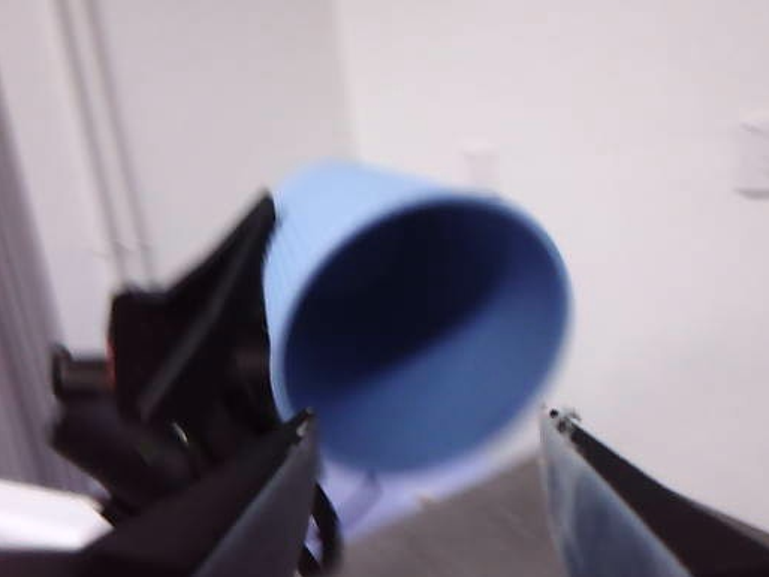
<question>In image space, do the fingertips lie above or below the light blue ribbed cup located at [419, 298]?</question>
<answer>In the photo, the fingertips are below the light blue ribbed cup located at [419, 298].</answer>
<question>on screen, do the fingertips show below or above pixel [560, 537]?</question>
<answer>The fingertips appear above pixel [560, 537] in the picture.</answer>
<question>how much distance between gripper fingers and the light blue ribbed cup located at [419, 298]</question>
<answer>14.8 cm in a straight line.</answer>
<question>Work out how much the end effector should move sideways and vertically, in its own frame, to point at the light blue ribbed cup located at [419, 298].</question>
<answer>Move 0.9 cm to the left and 2.5 cm down.</answer>
